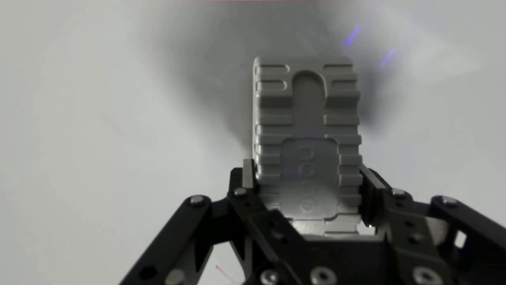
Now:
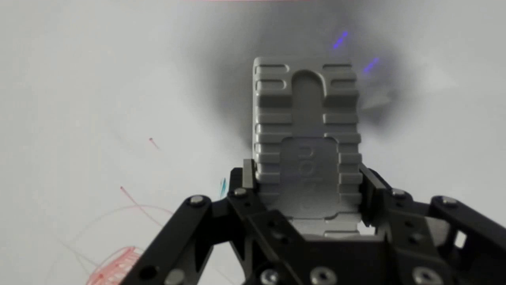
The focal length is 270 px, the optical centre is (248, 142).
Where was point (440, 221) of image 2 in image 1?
on the gripper
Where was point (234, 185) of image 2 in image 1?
on the gripper
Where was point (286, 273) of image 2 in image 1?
on the gripper
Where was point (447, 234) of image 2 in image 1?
on the gripper
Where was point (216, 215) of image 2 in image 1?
on the gripper
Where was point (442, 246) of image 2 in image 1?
on the gripper
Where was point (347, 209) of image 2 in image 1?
moved
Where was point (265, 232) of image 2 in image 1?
on the gripper
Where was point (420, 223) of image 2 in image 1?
on the gripper
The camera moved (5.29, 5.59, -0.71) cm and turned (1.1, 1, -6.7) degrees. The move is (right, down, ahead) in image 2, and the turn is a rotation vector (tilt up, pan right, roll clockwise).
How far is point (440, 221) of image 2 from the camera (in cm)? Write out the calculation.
Match in image 1: it moves with the camera, so can't triangulate
Depth by eye: about 11.1 cm
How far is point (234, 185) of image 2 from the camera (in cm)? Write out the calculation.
Match in image 1: it moves with the camera, so can't triangulate
Depth by eye: about 13.6 cm
